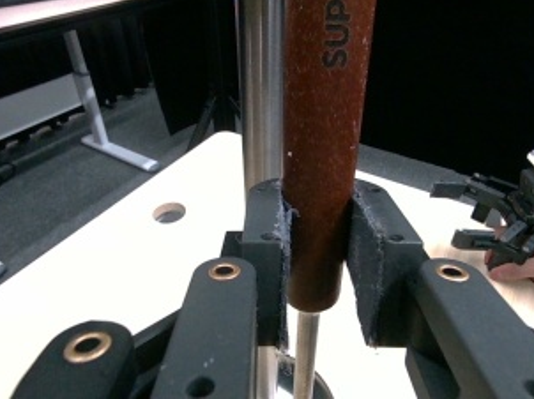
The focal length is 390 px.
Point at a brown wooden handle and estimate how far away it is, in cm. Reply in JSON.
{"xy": [329, 6], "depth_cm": 7.3}
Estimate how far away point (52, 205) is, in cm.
161.3
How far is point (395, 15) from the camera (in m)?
1.049
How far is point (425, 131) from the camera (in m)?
1.159
